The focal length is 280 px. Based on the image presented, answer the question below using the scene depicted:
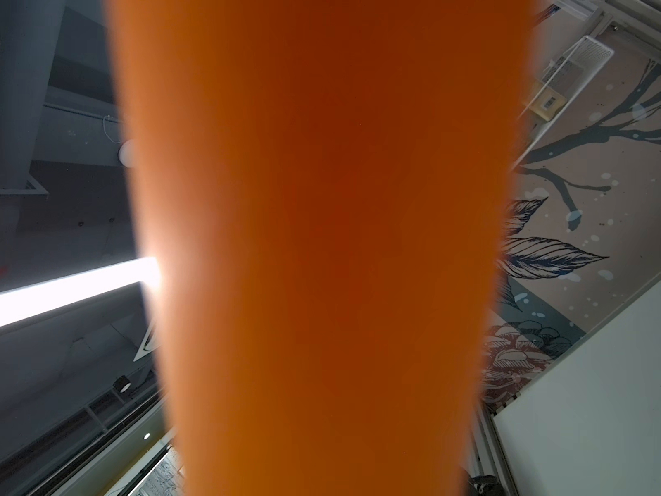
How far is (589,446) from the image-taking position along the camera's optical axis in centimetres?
45.8

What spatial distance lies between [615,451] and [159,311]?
627 mm

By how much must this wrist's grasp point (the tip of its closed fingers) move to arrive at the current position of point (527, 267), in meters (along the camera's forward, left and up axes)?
(0.572, -0.451, 0.008)

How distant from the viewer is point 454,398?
0.223 ft

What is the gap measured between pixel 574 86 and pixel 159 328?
0.70 m

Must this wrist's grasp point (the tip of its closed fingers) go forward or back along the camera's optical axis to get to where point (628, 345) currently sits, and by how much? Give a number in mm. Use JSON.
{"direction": "forward", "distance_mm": 416}

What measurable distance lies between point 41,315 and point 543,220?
41.42 inches

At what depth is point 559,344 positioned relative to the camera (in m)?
0.68

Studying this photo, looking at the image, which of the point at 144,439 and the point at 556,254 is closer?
the point at 144,439

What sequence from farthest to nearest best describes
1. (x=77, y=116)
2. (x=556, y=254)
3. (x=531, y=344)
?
(x=77, y=116)
(x=531, y=344)
(x=556, y=254)

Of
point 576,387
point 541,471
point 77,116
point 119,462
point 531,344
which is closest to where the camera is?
point 119,462

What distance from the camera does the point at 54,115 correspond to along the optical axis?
5.013 feet

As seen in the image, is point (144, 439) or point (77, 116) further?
point (77, 116)

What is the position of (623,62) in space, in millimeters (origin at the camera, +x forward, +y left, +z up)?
(567, -554, 330)

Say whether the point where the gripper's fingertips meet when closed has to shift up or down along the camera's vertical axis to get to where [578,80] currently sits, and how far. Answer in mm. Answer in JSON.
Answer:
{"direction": "up", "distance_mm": 318}

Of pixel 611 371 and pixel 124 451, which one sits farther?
pixel 611 371

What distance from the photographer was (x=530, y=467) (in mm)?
514

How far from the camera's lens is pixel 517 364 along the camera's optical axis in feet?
2.32

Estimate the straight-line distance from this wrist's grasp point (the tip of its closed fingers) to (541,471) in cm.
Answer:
60.8

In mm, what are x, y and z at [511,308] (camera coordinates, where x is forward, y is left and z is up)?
(690, -423, -132)

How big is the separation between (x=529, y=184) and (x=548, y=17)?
11.91 inches

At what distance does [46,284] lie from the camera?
53.1cm

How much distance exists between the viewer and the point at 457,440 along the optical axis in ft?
0.26

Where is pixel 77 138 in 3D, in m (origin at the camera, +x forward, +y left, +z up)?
(1.703, 1.665, 0.673)

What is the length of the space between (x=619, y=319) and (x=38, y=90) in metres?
2.12

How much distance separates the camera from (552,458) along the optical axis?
0.49 metres

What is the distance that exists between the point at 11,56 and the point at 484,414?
2029 mm
